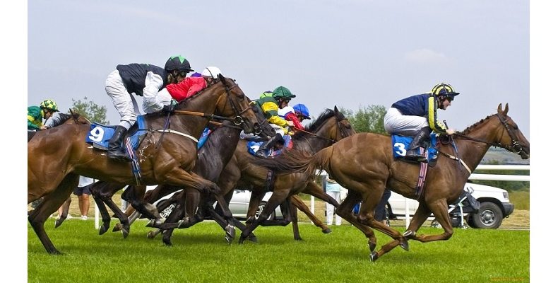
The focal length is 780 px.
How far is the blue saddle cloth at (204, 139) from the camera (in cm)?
1083.6
